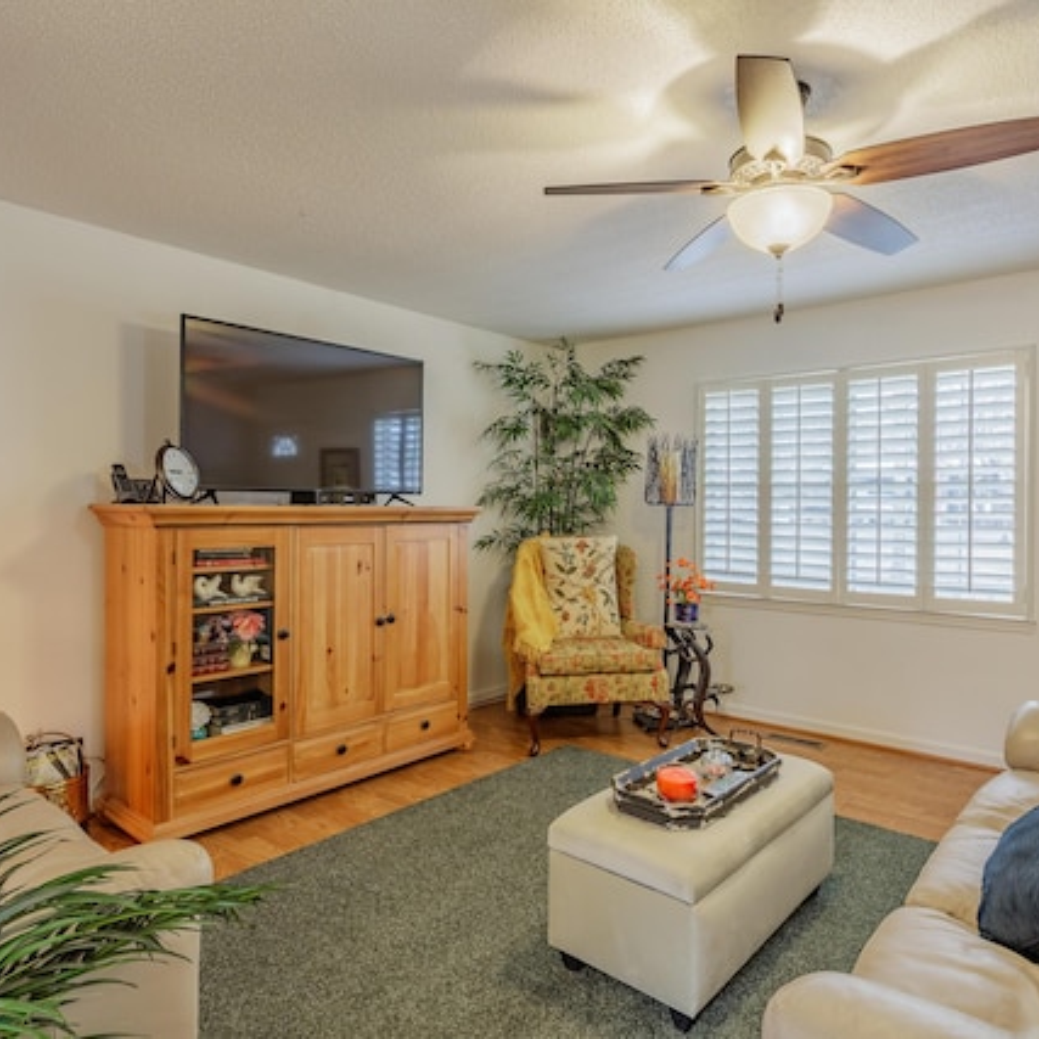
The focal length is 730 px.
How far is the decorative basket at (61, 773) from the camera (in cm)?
283.2
